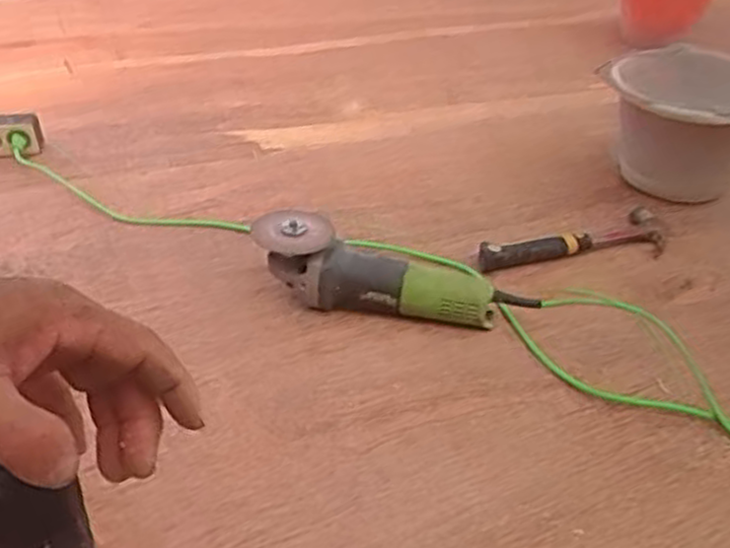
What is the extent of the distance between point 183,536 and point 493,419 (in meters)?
0.330

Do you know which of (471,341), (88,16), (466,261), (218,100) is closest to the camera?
(471,341)

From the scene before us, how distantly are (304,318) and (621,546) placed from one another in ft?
1.442

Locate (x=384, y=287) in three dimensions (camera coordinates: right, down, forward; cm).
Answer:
(2.2, 1.5, 89.1)

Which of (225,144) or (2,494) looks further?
(225,144)

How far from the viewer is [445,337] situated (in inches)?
35.83

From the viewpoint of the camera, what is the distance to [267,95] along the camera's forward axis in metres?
1.617

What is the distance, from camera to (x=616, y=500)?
28.37 inches

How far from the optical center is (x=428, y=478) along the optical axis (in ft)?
2.387

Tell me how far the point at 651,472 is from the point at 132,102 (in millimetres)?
1172

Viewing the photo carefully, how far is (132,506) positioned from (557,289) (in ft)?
1.823

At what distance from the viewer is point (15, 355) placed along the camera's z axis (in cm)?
30.3

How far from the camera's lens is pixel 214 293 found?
3.145 feet

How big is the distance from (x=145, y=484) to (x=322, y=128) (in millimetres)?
835

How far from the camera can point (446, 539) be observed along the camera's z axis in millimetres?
672

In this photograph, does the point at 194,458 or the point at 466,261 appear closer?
the point at 194,458

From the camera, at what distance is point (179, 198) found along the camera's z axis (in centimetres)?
114.8

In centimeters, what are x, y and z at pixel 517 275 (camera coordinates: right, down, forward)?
(19.8, 0.2, 100.5)

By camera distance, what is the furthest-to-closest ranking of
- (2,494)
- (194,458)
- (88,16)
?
(88,16) > (194,458) > (2,494)

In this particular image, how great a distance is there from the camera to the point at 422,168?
4.364 ft

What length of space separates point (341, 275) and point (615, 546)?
406mm

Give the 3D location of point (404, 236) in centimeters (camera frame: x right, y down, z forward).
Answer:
(5.9, -5.6, 113.8)

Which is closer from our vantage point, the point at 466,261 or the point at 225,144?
the point at 466,261
